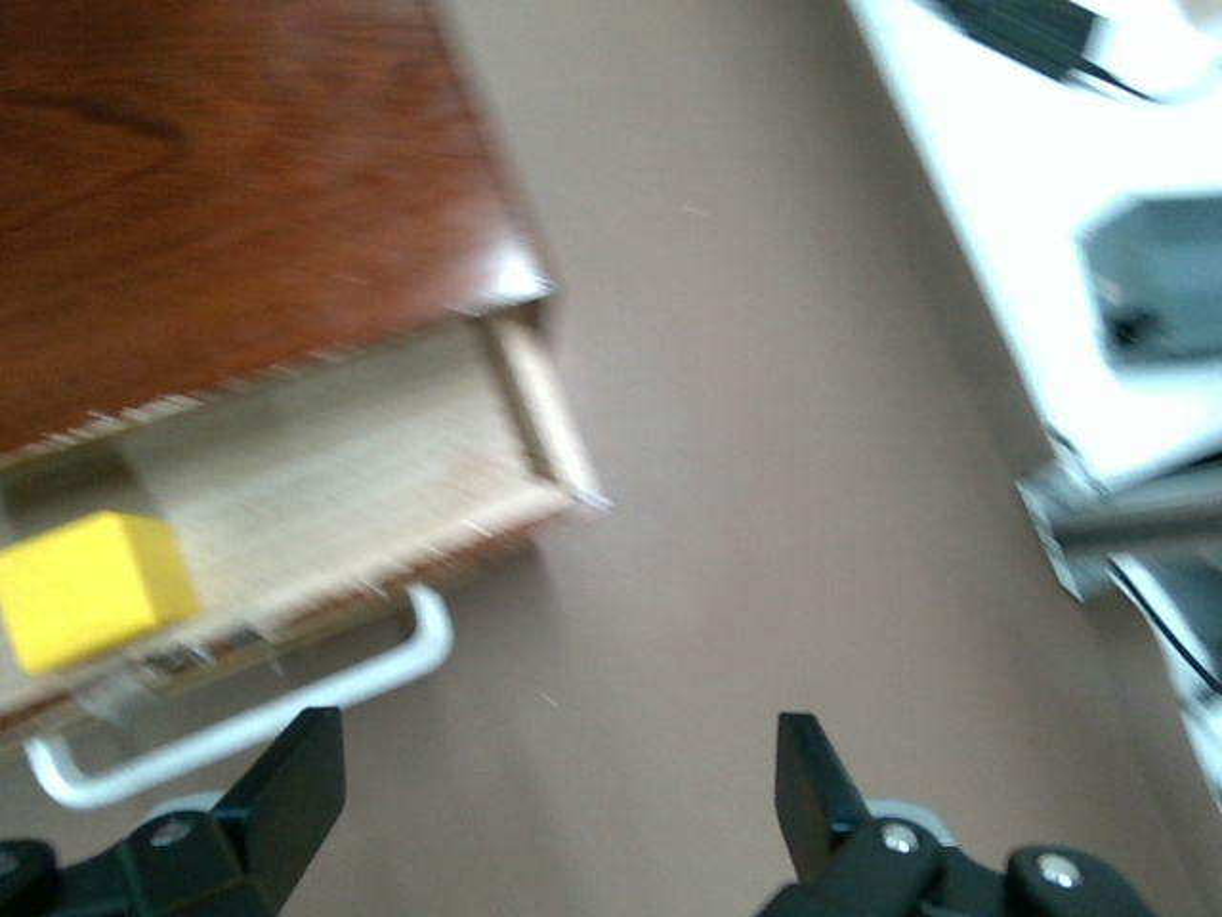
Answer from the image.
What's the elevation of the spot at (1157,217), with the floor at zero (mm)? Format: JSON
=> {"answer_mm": 62}
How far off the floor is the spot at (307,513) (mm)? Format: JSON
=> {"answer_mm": 118}
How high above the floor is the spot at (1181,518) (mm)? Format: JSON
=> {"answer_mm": 124}
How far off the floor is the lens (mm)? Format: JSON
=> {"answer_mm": 486}
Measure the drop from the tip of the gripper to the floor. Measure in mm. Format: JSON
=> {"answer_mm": 314}
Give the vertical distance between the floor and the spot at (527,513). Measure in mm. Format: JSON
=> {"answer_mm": 179}
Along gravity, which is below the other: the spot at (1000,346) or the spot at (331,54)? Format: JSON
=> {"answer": "spot at (1000,346)"}
